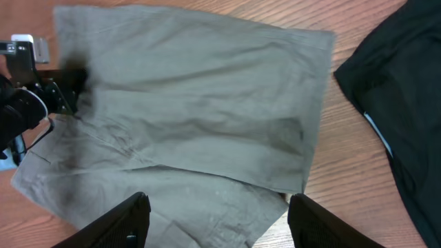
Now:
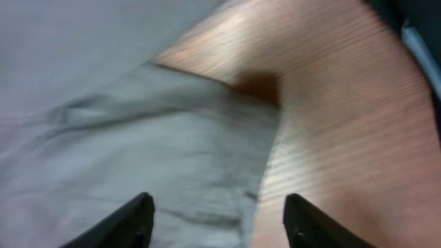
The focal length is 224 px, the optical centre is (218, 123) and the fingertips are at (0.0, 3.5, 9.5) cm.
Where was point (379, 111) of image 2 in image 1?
[358, 156]
